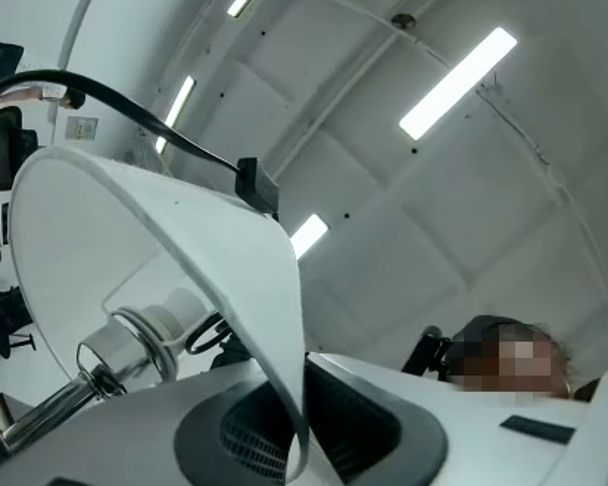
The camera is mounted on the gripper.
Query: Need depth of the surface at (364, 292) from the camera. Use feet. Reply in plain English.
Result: 9.4 ft or so.
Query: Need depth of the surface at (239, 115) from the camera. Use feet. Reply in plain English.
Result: 9.5 ft or so.
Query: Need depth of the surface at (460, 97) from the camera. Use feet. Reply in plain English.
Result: 4.0 ft or so.
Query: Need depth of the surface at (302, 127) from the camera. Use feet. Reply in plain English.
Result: 8.3 ft or so.
